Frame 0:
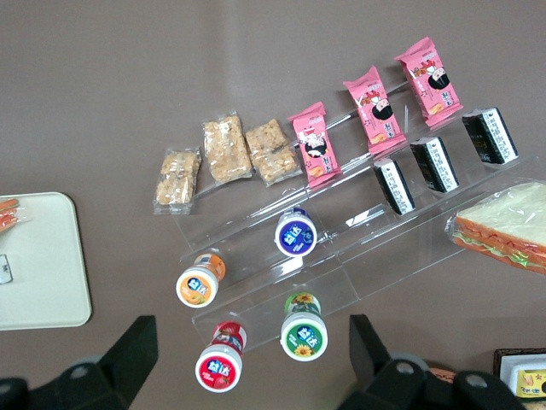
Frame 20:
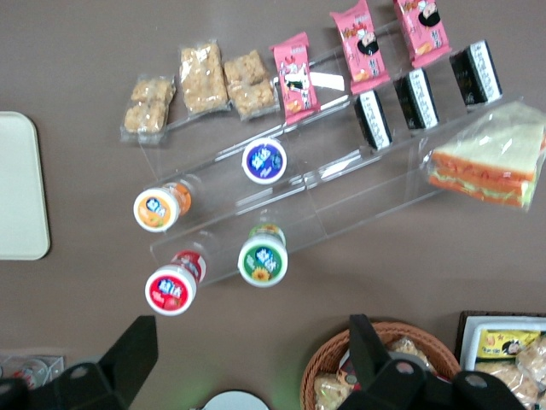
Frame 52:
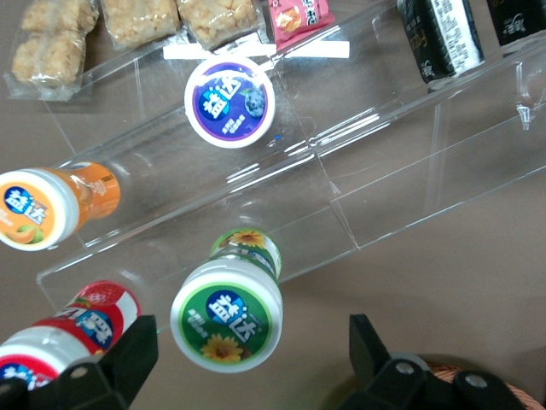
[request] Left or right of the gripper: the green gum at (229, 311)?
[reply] Left.
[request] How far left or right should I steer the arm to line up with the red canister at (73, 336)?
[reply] Left: 4.1in.
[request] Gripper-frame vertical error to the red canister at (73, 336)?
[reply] Down: 0.9in.
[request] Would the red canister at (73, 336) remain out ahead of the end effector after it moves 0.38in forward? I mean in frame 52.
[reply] Yes.
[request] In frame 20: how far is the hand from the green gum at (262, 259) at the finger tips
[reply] 8.2in.
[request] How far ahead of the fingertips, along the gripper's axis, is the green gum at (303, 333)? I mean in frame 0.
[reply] 8.5in.
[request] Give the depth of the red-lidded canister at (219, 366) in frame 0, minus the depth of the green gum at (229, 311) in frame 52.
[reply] 9.4in.
